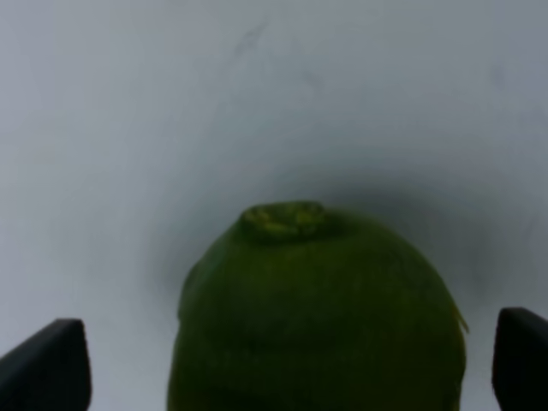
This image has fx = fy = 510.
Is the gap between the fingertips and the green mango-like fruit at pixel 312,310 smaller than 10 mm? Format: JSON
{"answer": false}

